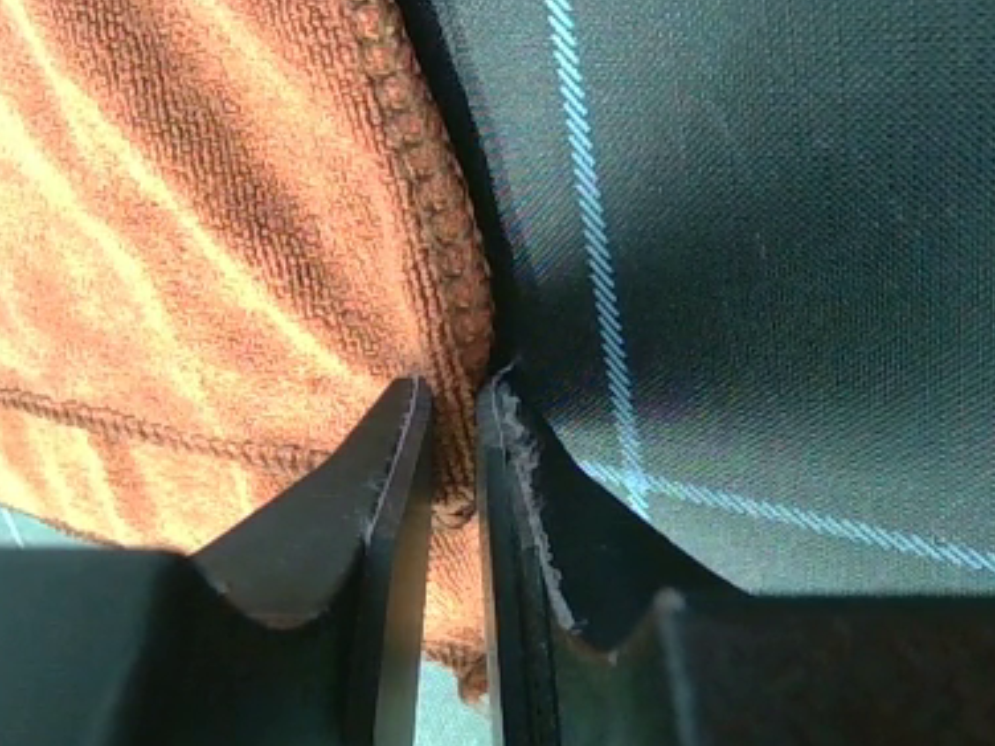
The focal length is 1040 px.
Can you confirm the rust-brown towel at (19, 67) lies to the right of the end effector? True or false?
False

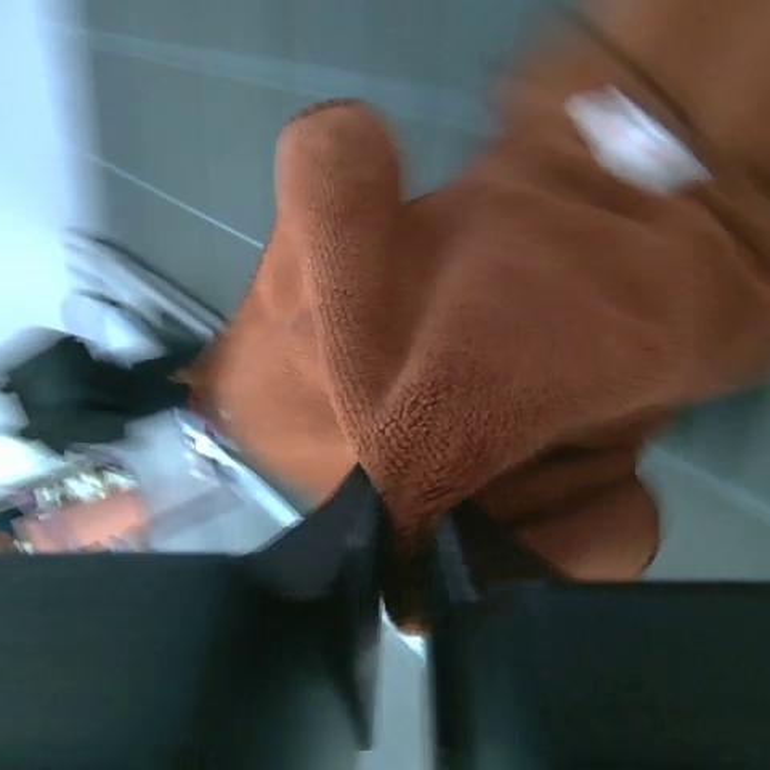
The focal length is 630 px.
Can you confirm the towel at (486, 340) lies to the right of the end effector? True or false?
True

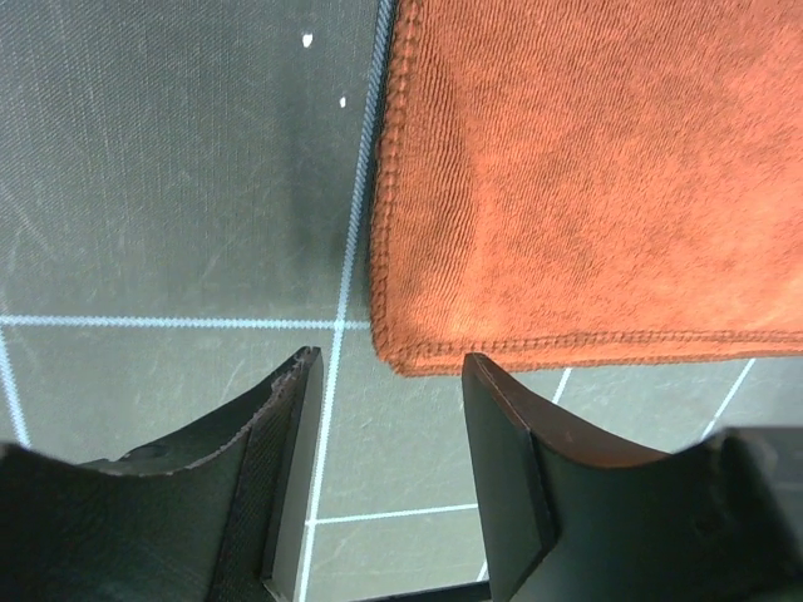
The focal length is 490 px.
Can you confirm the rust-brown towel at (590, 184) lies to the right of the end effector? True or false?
True

